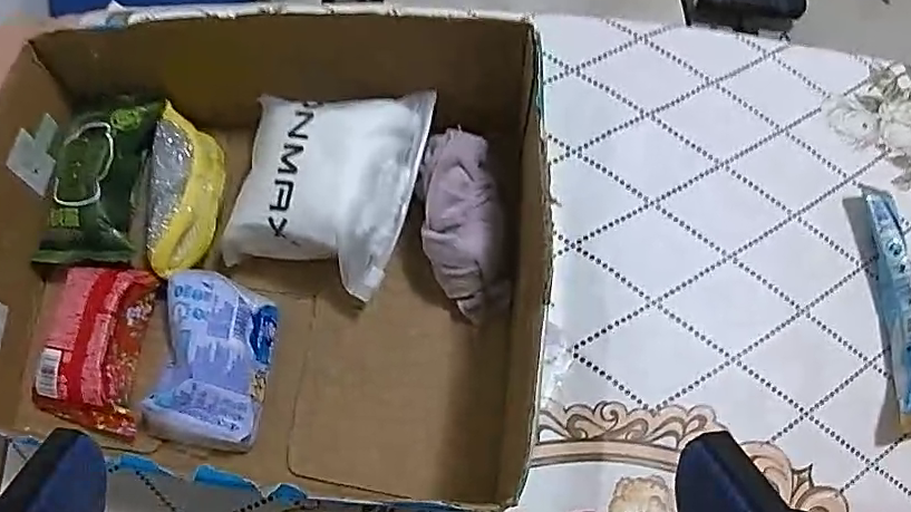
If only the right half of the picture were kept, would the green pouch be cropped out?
yes
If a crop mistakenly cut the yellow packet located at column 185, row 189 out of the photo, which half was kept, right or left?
right
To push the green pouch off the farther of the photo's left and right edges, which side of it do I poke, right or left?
left
